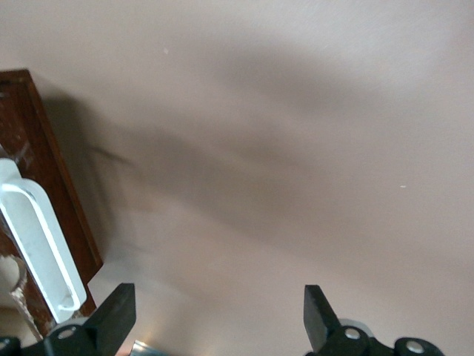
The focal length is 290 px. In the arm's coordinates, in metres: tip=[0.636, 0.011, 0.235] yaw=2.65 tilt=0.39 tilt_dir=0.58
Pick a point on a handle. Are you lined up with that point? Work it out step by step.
Handle: pixel (41, 238)
Where the gripper would land: (262, 136)
Gap right in the picture ≈ -0.241 m
Gap up in the picture ≈ -0.090 m
Picture right, in the arm's axes = (cos(yaw), sin(yaw)) = (cos(2.65), sin(2.65)) = (-0.882, 0.472)
Picture up, in the arm's axes = (-sin(yaw), cos(yaw)) = (-0.472, -0.882)
Move = gap right × picture right + gap up × picture up = -0.241 × (-0.882, 0.472) + (-0.090) × (-0.472, -0.882) = (0.255, -0.034) m
Target = tip + move = (0.636, 0.011) + (0.255, -0.034) = (0.891, -0.023) m
Length of the move = √(0.255² + (-0.034)²) = 0.257 m
Lined up (within 0.02 m)? 0.257 ≥ 0.02, so no
